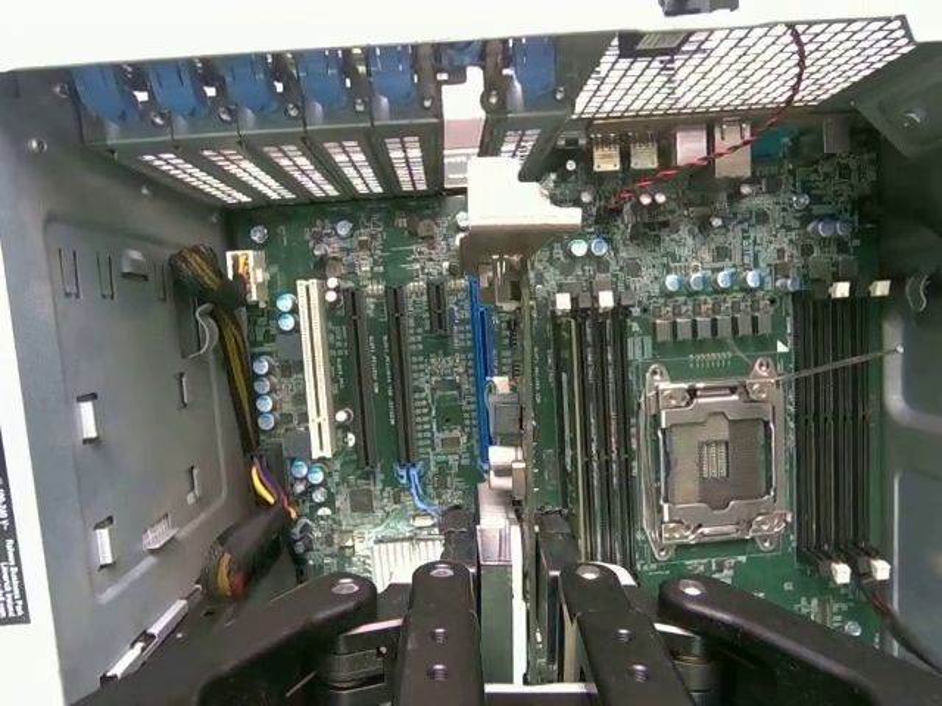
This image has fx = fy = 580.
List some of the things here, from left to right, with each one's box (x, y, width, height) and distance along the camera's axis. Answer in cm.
- gray metal computer case: [0, 1, 942, 704], 18.6 cm
- black cable bundle: [169, 246, 89, 207], 21.6 cm
- black cable bundle: [199, 504, 91, 98], 22.7 cm
- green motherboard: [231, 129, 649, 515], 29.1 cm
- blue cable: [396, 463, 41, 55], 28.6 cm
- silver CPU socket: [639, 357, 151, 202], 29.5 cm
- black cable bundle: [858, 577, 84, 97], 29.1 cm

